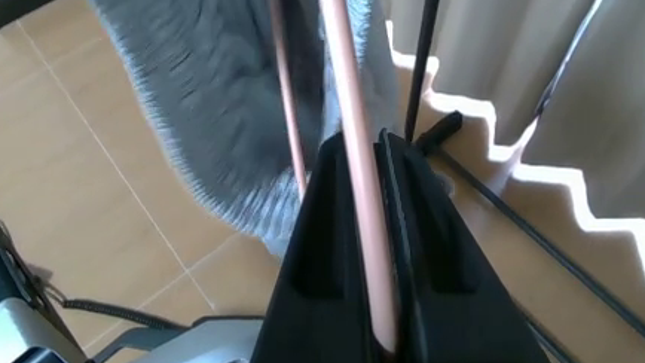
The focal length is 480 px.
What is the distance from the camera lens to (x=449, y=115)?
1.145m

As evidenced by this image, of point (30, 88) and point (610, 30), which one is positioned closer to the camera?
point (610, 30)

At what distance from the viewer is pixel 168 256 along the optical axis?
3.765 feet

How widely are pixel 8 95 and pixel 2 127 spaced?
0.351 ft

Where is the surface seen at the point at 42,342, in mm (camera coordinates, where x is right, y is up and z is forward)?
(-210, -121, 368)

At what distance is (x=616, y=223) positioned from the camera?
0.990m

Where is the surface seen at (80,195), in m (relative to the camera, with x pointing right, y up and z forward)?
(-0.617, -0.036, 1.246)

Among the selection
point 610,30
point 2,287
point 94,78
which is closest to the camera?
point 2,287

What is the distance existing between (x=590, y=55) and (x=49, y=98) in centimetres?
137.0

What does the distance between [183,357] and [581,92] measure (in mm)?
807

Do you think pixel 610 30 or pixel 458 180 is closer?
pixel 610 30

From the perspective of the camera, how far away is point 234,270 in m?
1.110

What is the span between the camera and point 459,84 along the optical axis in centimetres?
107.7

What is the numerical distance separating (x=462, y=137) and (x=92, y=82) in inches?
40.87

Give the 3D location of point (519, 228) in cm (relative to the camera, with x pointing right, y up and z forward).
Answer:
(42.7, -10.2, 103.6)

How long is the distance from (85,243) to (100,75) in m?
0.505

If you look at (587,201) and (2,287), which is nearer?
(2,287)

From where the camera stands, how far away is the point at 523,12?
31.79 inches

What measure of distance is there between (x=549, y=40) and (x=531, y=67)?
78 millimetres

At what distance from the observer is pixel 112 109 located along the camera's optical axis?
133.9cm

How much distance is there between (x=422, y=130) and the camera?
1.182 meters

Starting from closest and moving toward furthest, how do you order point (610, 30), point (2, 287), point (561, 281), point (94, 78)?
point (2, 287), point (610, 30), point (561, 281), point (94, 78)

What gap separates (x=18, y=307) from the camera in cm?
38.0
